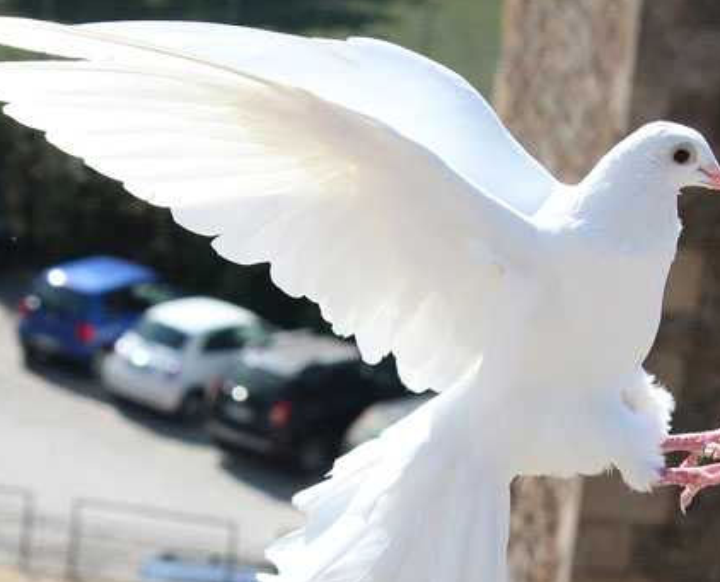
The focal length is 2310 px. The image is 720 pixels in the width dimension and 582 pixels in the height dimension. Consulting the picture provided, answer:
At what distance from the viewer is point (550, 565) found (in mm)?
10785

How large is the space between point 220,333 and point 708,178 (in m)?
17.0

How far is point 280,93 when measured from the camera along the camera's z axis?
16.1 feet

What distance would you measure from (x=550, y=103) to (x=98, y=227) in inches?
557

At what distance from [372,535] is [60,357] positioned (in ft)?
58.9

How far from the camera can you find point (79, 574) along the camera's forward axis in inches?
694

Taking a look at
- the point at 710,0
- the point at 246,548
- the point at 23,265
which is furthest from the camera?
the point at 23,265

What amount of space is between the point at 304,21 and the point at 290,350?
26.7 feet

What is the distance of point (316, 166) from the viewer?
5188 millimetres

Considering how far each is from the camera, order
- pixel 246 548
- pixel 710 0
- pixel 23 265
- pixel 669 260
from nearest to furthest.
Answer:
pixel 669 260
pixel 710 0
pixel 246 548
pixel 23 265

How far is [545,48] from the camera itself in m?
11.6

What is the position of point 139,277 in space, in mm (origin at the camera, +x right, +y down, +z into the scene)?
(-2227, -137, 23292)

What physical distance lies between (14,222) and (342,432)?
6.61 m

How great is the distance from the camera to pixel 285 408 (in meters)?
20.1

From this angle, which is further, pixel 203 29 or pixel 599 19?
pixel 599 19

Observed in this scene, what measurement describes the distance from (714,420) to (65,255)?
15850 mm

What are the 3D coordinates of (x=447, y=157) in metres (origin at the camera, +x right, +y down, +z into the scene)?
(0.20, -0.30, 5.28)

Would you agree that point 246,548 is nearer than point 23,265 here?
Yes

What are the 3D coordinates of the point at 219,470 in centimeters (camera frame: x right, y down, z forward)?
(-125, 159, 2044)

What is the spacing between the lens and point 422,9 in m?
27.8

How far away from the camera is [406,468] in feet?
16.7

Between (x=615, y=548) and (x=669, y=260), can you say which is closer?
(x=669, y=260)

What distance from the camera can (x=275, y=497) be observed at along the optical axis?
1976 centimetres
